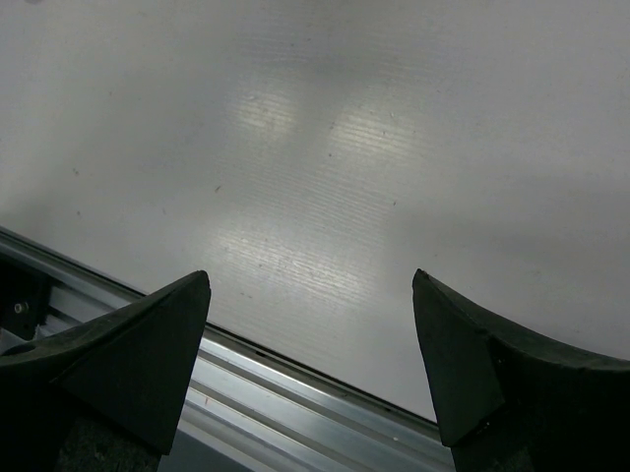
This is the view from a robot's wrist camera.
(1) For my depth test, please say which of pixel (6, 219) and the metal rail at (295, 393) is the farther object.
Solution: pixel (6, 219)
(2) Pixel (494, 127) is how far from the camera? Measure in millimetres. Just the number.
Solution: 248
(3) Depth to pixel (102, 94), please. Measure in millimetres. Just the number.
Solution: 361
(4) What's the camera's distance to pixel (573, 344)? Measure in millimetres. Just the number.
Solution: 236
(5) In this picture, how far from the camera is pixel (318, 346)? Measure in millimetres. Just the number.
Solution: 293
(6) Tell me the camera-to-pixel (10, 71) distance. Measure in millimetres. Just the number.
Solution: 403
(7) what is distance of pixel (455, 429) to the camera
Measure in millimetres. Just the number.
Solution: 102
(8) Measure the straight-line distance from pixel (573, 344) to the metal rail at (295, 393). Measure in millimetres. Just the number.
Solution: 195
